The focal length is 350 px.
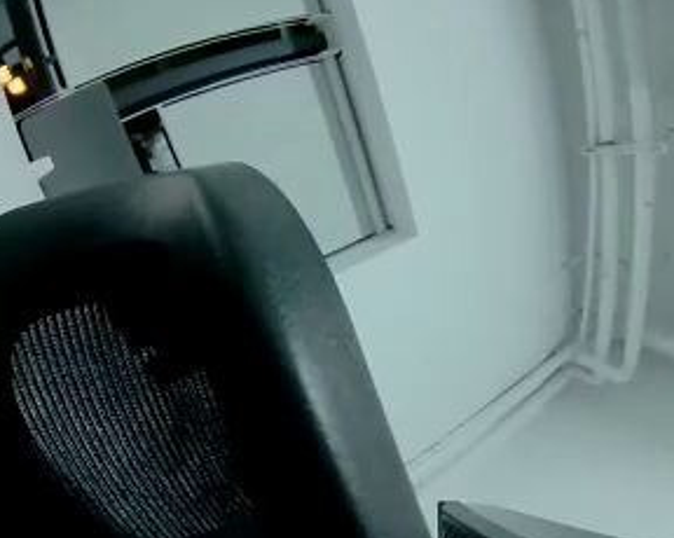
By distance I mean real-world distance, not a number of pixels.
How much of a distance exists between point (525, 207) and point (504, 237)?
21.2cm

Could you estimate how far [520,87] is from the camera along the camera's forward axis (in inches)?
59.07

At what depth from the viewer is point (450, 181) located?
4.762ft

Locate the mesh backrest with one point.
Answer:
(148, 384)

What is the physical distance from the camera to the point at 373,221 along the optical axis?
152.5 centimetres

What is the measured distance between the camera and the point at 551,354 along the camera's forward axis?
201.9cm

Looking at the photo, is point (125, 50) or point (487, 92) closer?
point (125, 50)

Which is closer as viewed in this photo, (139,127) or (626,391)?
(139,127)

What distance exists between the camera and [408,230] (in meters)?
1.461

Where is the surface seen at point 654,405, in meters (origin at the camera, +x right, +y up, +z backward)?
(1.886, -0.765, -1.496)

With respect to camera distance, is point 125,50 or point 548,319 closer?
point 125,50

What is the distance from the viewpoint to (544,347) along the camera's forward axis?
1.979 m

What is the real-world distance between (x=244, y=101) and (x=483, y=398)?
1884mm

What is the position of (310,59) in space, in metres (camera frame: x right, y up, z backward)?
(-0.117, 0.793, -1.288)

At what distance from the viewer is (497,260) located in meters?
1.654

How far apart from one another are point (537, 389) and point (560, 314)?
0.517 meters

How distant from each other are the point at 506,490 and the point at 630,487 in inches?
26.10

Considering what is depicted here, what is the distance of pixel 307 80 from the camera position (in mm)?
1309
